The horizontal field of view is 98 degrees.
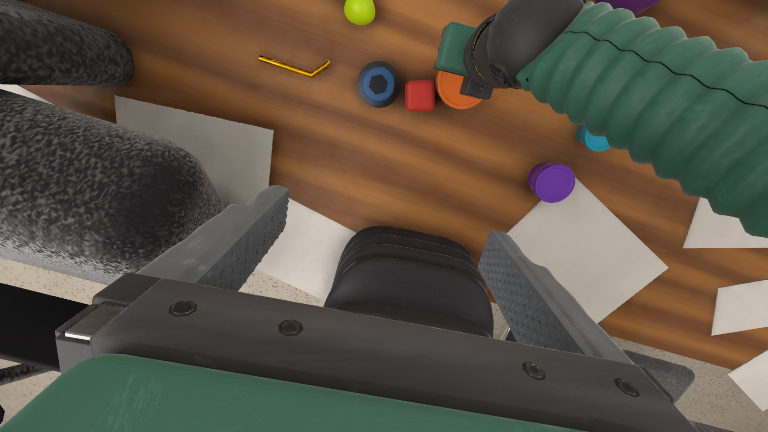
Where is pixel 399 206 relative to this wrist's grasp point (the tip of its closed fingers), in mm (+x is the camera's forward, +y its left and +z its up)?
(479, -29, 26)

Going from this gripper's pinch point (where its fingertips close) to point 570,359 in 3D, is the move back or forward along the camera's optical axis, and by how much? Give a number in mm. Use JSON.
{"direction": "back", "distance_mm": 110}

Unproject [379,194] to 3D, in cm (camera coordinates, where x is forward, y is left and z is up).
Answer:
(65.6, 0.9, 4.2)

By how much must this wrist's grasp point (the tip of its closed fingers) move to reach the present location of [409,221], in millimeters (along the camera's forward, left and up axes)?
(490, -49, -4)

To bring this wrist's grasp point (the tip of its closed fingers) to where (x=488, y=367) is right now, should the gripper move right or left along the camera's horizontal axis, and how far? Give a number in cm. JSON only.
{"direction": "right", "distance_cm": 1.9}

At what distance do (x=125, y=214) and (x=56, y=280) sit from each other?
1.81 m

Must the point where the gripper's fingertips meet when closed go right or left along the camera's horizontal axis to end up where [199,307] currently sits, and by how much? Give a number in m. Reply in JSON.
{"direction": "left", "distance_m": 0.038}

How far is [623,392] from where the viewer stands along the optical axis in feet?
0.23

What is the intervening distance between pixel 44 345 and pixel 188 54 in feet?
1.66

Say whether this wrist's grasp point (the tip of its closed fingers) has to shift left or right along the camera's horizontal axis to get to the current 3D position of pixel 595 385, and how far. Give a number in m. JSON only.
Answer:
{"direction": "right", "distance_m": 0.042}

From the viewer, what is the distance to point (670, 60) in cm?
17.5

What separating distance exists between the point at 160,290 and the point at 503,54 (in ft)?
0.87

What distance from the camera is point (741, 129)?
0.15 metres

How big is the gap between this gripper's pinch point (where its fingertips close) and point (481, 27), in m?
0.25

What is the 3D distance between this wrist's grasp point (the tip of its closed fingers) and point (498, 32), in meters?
0.18

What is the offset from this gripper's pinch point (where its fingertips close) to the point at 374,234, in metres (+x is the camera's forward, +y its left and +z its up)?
(0.476, 0.021, -0.029)

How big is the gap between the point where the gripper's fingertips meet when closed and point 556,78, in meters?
0.15

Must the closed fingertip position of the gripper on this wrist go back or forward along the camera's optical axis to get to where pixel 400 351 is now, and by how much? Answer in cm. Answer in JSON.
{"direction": "back", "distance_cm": 11.9}

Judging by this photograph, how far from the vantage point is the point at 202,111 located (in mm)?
603

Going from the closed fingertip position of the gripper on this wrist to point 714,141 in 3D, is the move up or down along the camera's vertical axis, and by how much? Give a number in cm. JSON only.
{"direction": "up", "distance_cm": 4.3}
